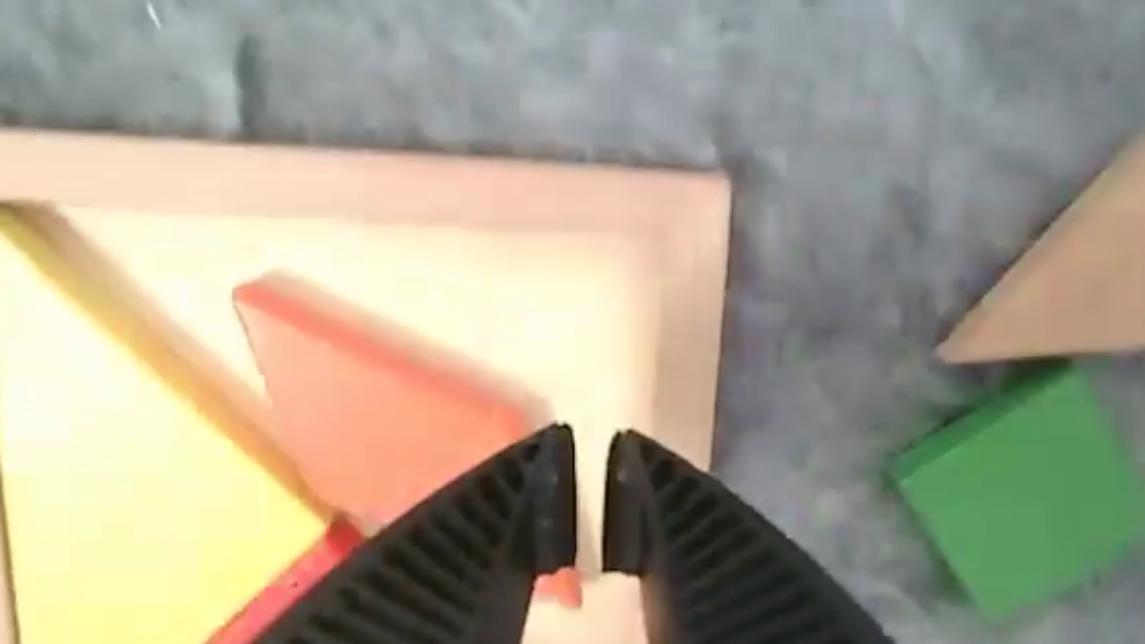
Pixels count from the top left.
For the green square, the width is 3.6 centimetres.
